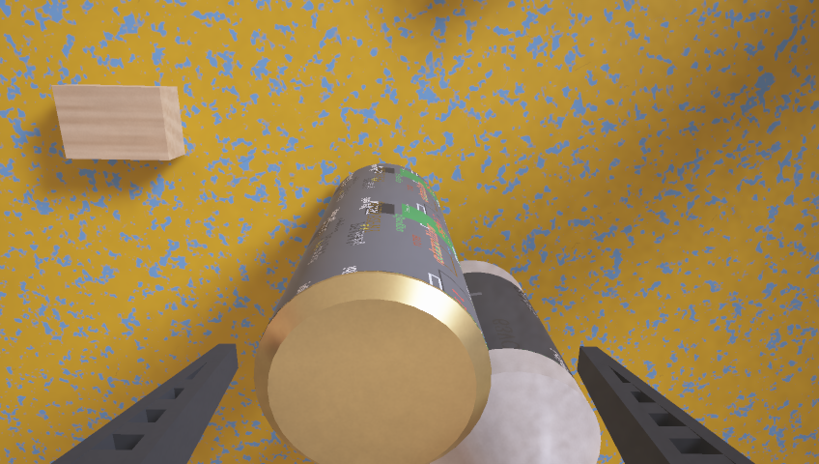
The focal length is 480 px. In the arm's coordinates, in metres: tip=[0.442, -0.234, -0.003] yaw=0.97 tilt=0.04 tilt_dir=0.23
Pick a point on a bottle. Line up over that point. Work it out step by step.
Bottle: at (522, 385)
Where the gripper would land: (407, 354)
Error right in the image ≈ 0.037 m
Error up in the image ≈ -0.034 m
Image right, in the arm's axes = (cos(yaw), sin(yaw)) = (cos(0.97), sin(0.97)) = (0.565, 0.825)
Image up, in the arm's axes = (-sin(yaw), cos(yaw)) = (-0.825, 0.565)
Move = error right × image right + error up × image up = 0.037 × (0.565, 0.825) + (-0.034) × (-0.825, 0.565) = (0.049, 0.011) m
Goal = tip + move = (0.442, -0.234) + (0.049, 0.011) = (0.491, -0.223) m
Distance to move = √(0.049² + 0.011²) = 0.050 m
Lined up already (within 0.02 m)? 0.050 ≥ 0.02, so no
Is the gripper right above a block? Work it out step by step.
Block: at (120, 122)
Where the gripper would land: (407, 354)
Error right in the image ≈ -0.116 m
Error up in the image ≈ 0.036 m
Image right, in the arm's axes = (cos(yaw), sin(yaw)) = (cos(0.97), sin(0.97)) = (0.565, 0.825)
Image up, in the arm's axes = (-sin(yaw), cos(yaw)) = (-0.825, 0.565)
Move = error right × image right + error up × image up = -0.116 × (0.565, 0.825) + 0.036 × (-0.825, 0.565) = (-0.095, -0.075) m
Goal = tip + move = (0.442, -0.234) + (-0.095, -0.075) = (0.347, -0.309) m
Distance to move = √((-0.095)² + (-0.075)²) = 0.121 m
Lined up (within 0.02 m)? 0.121 ≥ 0.02, so no
